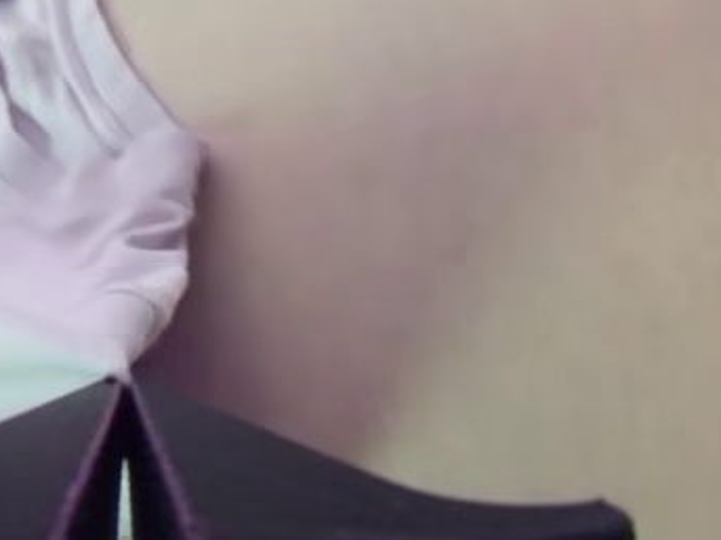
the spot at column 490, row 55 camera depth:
27.4 cm
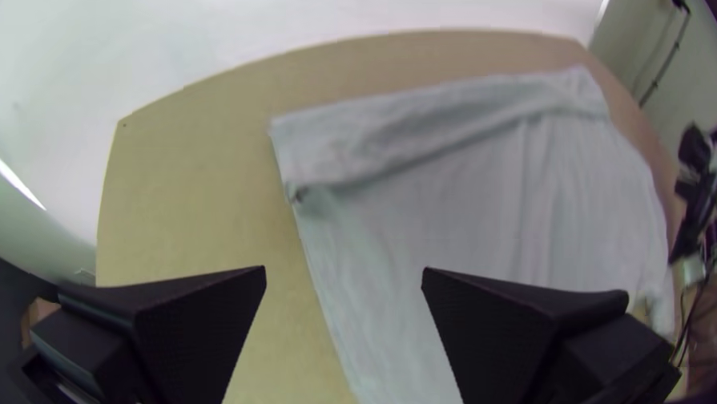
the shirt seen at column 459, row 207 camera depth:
27.1 cm
